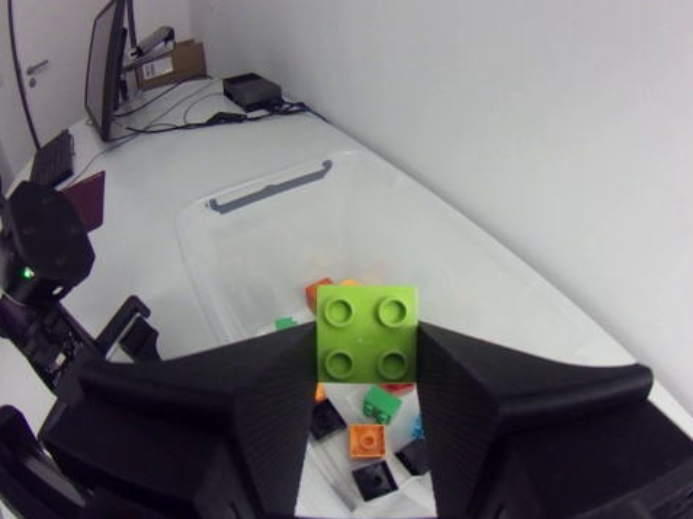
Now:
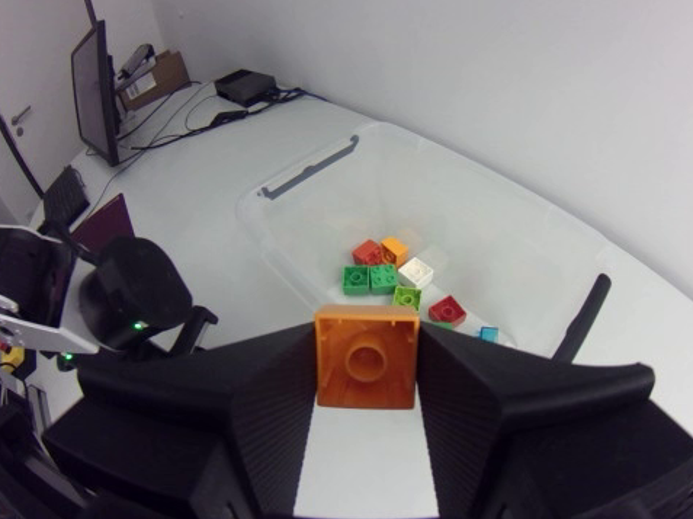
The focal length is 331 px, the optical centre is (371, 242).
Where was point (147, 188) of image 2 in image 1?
[131, 172]
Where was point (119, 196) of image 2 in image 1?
[101, 174]
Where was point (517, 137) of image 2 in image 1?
[515, 193]
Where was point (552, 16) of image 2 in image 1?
[576, 66]
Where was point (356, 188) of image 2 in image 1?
[322, 218]
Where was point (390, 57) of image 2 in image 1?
[397, 86]
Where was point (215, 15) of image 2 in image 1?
[240, 12]
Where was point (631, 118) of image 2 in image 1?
[643, 190]
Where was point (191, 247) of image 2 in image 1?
[150, 244]
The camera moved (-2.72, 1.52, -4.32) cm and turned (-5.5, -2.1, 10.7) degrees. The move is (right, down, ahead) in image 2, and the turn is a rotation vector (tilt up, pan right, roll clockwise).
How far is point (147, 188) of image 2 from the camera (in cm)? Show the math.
In image 1: (131, 172)
Lens distortion: too large to triangulate
Depth by eye ≈ 64.5 cm
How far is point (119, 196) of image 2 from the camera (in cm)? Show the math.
In image 1: (101, 174)
Lens distortion: too large to triangulate
Depth by eye ≈ 64.1 cm
